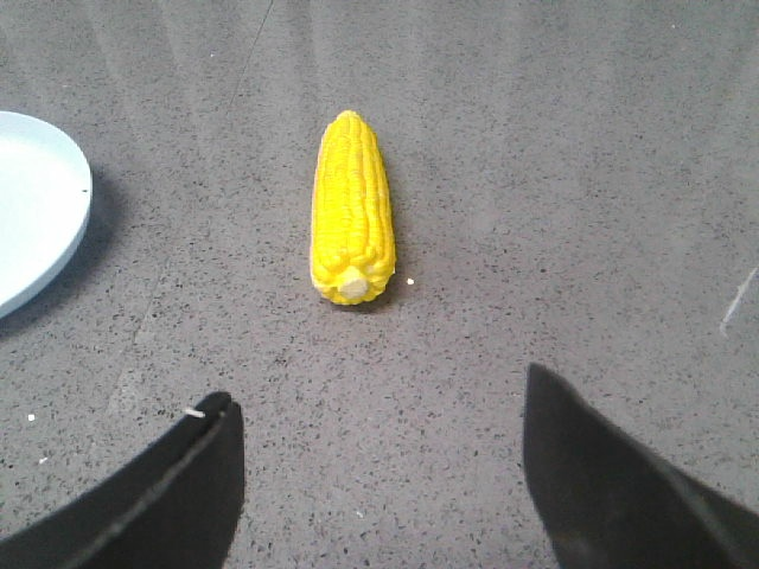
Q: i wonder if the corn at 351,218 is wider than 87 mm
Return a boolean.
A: false
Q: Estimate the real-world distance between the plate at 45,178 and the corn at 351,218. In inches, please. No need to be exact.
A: around 10 in
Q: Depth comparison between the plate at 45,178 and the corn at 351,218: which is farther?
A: the plate
